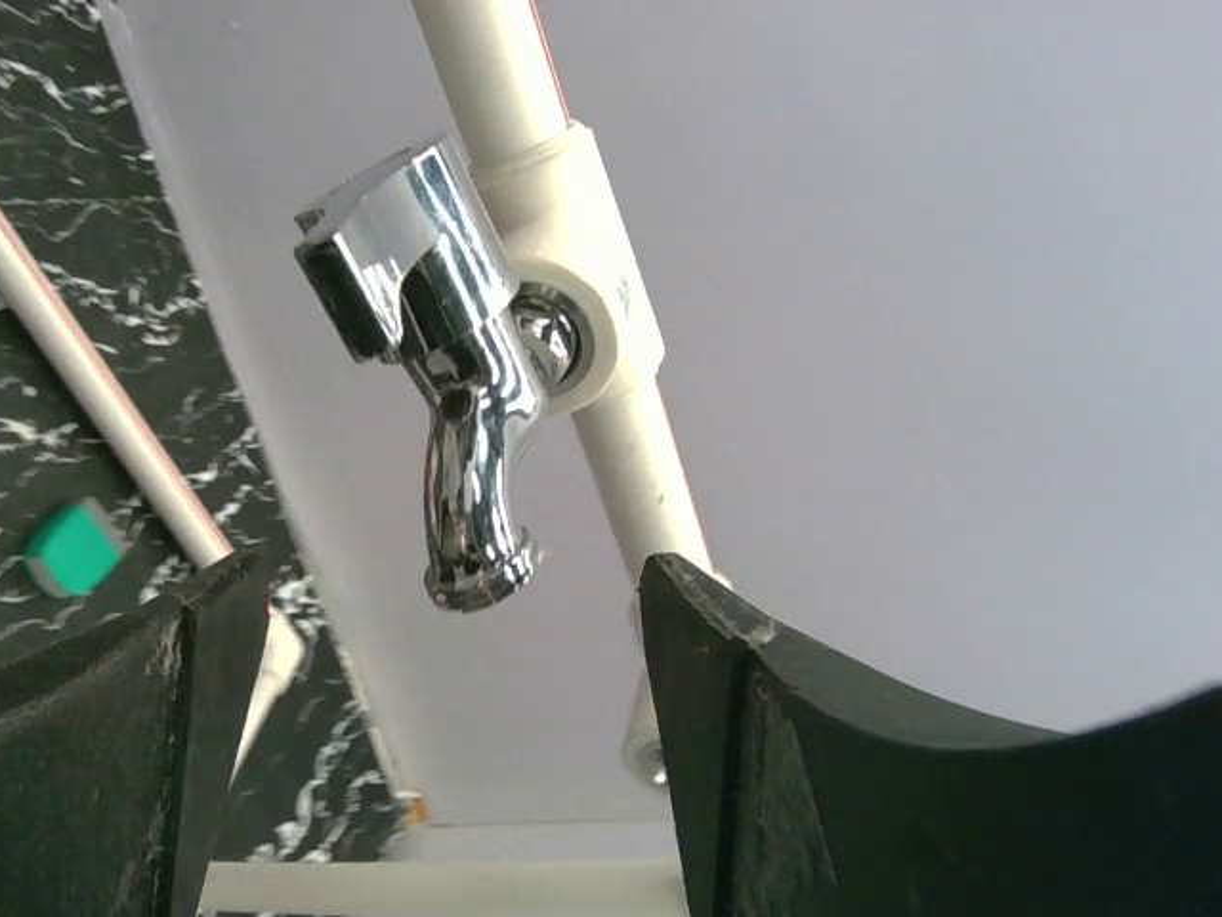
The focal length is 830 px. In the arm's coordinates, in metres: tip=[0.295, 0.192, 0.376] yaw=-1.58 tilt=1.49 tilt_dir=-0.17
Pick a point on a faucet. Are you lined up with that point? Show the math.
Faucet: at (434, 310)
Where the gripper would land if lowered vertically: (450, 564)
Error right in the image ≈ -0.033 m
Error up in the image ≈ 0.029 m
Image right, in the arm's axes = (cos(yaw), sin(yaw)) = (cos(-1.58), sin(-1.58)) = (-0.009, -1.000)
Image up, in the arm's axes = (-sin(yaw), cos(yaw)) = (1.000, -0.009)
Move = error right * image right + error up * image up = -0.033 * (-0.009, -1.000) + 0.029 * (1.000, -0.009) = (0.029, 0.033) m
Goal = tip + move = (0.295, 0.192) + (0.029, 0.033) = (0.324, 0.225) m
Length of the move = sqrt(0.029^2 + 0.033^2) = 0.044 m
Lined up (within 0.02 m)? 0.044 >= 0.02, so no
